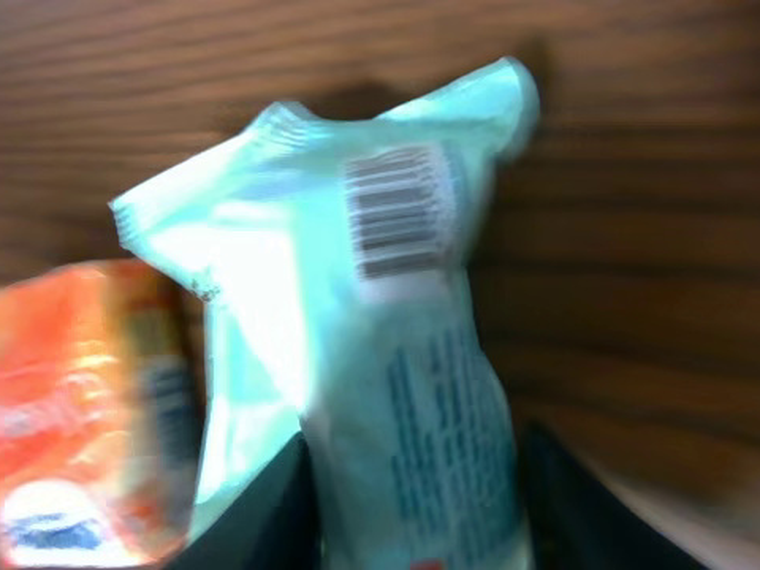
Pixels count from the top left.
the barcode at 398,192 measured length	2.1 centimeters.
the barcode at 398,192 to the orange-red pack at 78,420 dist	9.1 centimeters.
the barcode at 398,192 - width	1.4 centimeters.
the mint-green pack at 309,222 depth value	7.9 centimeters.
